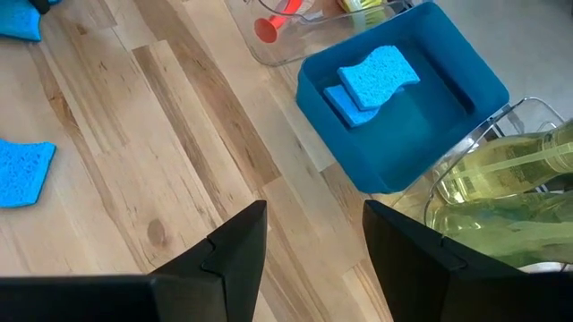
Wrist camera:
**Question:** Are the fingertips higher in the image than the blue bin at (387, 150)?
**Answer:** no

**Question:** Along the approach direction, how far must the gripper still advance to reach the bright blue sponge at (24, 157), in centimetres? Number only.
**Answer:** 17.1

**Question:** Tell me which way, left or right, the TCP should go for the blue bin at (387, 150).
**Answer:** right

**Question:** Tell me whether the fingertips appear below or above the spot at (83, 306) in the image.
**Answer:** above

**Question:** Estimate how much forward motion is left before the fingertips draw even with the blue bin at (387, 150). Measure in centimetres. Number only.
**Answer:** 28.9

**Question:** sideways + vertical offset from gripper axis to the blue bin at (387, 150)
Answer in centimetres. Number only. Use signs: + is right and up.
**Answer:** [12.1, -7.4]

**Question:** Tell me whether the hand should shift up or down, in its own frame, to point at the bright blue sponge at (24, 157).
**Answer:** down

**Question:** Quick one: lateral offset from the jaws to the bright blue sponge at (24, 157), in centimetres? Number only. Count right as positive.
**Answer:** -27.7

